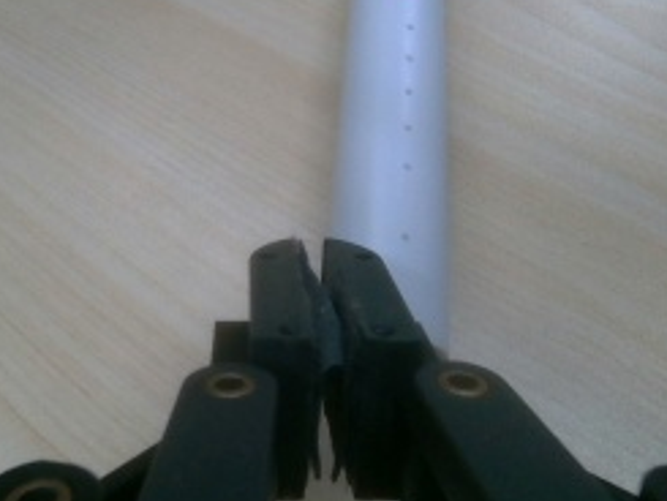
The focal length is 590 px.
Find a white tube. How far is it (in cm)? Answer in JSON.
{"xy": [390, 216], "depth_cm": 11.4}
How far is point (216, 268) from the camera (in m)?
0.145
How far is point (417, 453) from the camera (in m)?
0.070
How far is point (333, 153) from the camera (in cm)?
15.6
